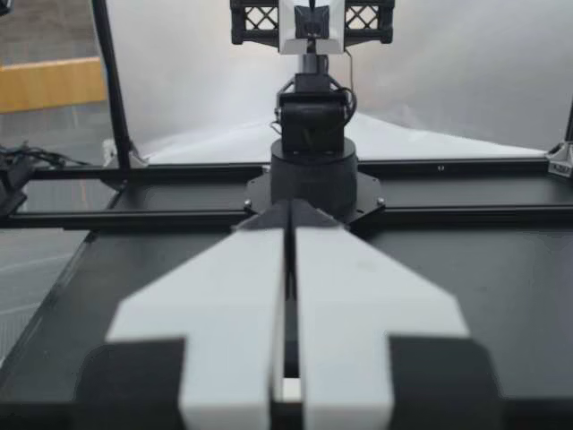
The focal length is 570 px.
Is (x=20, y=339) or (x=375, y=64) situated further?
(x=375, y=64)

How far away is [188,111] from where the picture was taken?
3.737 feet

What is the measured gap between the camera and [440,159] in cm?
97.6

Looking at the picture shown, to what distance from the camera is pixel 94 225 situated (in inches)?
32.30

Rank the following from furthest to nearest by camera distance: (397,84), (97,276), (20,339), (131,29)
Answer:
(397,84)
(131,29)
(97,276)
(20,339)

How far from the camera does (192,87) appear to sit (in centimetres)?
112.4

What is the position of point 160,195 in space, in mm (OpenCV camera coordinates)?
(-198, -45, 919)

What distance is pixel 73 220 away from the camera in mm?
817

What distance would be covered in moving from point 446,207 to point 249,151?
1.376 feet

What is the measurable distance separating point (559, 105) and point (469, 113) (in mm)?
167

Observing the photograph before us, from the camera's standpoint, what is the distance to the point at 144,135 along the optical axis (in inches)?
44.01

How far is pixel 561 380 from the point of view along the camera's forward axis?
0.532 meters

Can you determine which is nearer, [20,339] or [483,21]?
[20,339]

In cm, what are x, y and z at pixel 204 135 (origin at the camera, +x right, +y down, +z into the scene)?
(-16.3, -18.0, 117.3)

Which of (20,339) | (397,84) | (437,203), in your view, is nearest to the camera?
(20,339)

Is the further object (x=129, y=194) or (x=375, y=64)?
(x=375, y=64)

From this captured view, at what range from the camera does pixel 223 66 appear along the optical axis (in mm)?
1129

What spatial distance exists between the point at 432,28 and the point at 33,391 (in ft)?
3.163

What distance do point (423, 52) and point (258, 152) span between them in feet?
1.311

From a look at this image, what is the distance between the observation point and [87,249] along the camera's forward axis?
76.6 centimetres

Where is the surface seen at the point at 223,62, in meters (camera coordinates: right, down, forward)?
(-0.119, -0.318, 1.125)

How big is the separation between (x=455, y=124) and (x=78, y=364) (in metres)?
0.911

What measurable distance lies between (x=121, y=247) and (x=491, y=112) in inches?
31.05
